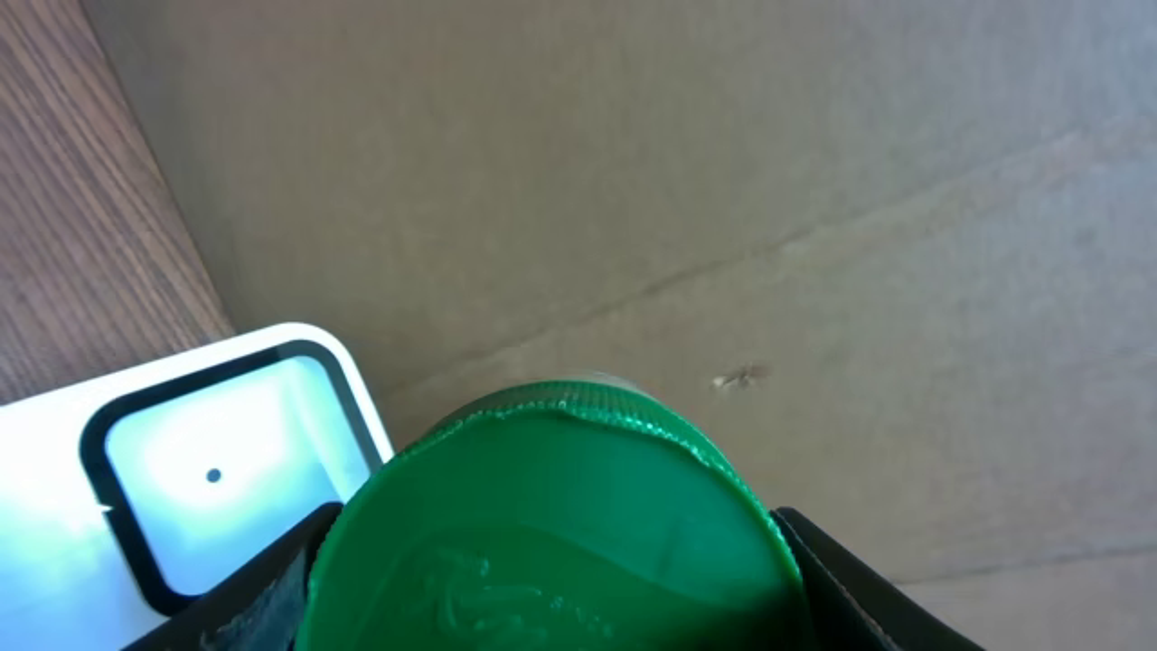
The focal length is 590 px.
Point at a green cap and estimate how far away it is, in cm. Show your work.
Pixel: (561, 530)
Endpoints: (340, 516), (767, 516)
Span in pixels = 767 − 340 = 427 px
Actual span ≈ 5.7 cm
Distance = focal length × actual span / span in pixels = 590 × 5.7 / 427 = 7.9 cm
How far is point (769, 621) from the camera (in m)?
0.076
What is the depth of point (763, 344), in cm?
23.3
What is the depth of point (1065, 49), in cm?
18.4
